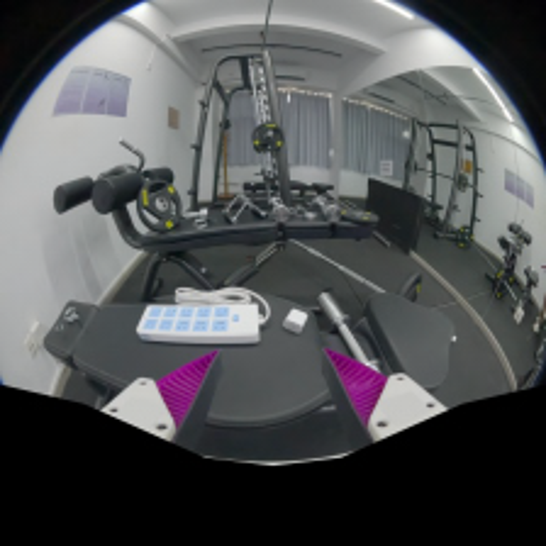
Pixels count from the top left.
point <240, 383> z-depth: 36cm
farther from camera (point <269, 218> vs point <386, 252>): Point <386, 252>
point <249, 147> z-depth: 384cm
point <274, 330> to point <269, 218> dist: 61cm
